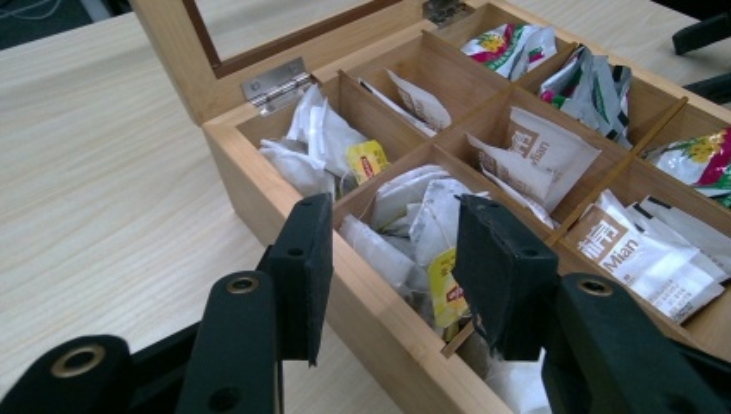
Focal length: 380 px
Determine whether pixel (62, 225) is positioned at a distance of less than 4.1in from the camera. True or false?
false

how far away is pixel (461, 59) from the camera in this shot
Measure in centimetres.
22.8cm

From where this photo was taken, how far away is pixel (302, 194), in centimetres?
17.3cm

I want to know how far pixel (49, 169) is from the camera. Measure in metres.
0.257m

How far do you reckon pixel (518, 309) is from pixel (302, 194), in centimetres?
11.7cm

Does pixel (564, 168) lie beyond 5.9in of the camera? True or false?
true

